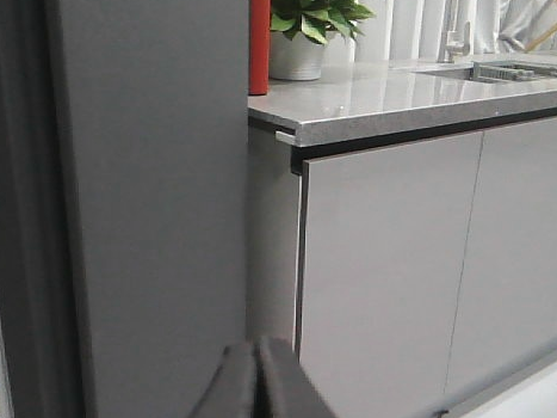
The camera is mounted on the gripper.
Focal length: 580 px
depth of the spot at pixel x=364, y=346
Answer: 120.9 centimeters
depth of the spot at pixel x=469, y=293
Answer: 140.8 centimeters
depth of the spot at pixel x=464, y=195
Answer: 127.7 centimeters
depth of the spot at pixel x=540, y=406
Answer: 173.8 centimeters
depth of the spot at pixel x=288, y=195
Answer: 100.4 centimeters
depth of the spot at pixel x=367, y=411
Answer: 127.7 centimeters
